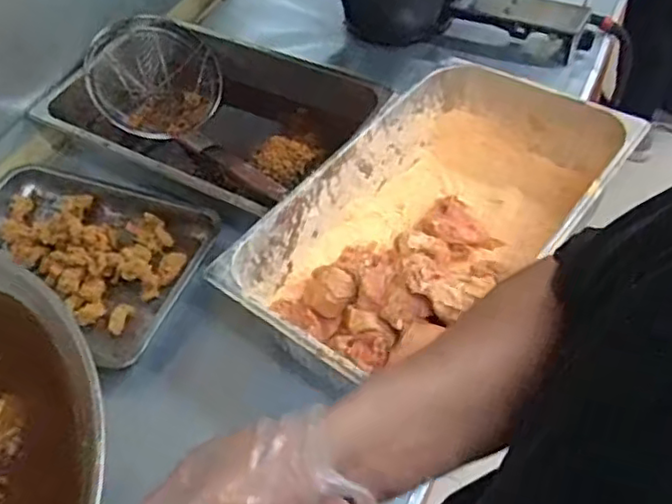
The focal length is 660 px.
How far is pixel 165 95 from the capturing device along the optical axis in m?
1.191

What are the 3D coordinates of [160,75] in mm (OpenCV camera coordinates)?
(-317, -319, 1192)

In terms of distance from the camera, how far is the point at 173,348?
0.843m

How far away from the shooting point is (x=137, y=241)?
1002 mm

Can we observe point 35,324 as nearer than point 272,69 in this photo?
Yes

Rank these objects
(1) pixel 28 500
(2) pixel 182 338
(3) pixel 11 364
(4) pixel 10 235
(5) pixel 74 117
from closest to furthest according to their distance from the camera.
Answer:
(1) pixel 28 500
(3) pixel 11 364
(2) pixel 182 338
(4) pixel 10 235
(5) pixel 74 117

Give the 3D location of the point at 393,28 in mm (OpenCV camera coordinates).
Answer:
(112, -435, 1283)

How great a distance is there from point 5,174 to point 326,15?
0.720m

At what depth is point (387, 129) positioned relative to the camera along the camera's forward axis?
3.140ft

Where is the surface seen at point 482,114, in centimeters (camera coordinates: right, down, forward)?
(22.7, -21.3, 102.4)

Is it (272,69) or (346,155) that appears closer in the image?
(346,155)

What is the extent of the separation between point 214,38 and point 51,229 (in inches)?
17.98

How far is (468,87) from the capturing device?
3.298ft

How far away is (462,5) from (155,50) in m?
0.573

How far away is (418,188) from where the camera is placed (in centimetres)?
103.4

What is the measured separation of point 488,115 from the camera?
3.349 feet

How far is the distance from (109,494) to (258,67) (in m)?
0.749

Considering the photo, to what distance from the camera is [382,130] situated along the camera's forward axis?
3.100 ft

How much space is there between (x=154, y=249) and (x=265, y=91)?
15.34 inches

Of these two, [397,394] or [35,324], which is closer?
[397,394]

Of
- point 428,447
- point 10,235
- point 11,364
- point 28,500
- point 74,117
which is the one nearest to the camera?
point 428,447

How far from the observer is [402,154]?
1.019 metres

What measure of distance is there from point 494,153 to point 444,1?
1.197ft
